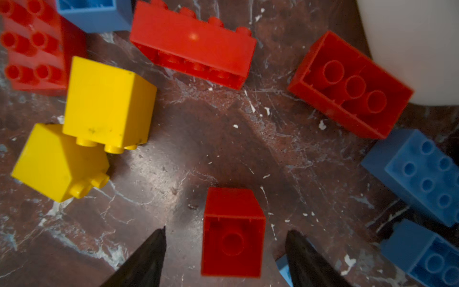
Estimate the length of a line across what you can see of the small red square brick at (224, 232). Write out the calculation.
Real size ≈ 3.1 cm
Edges: (203, 231), (264, 234)
Size in the image = √((264 - 203)² + (234 - 231)²) = 61 px
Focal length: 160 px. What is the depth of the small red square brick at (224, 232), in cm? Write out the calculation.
Depth = focal length × real size / size in the image = 160 × 3.1 / 61 = 8.1 cm
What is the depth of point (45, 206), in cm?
12.1
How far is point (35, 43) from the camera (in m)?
0.09
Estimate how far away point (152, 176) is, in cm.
12.1
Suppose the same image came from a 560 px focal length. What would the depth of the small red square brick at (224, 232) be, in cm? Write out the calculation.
Depth = focal length × real size / size in the image = 560 × 3.1 / 61 = 28.5 cm
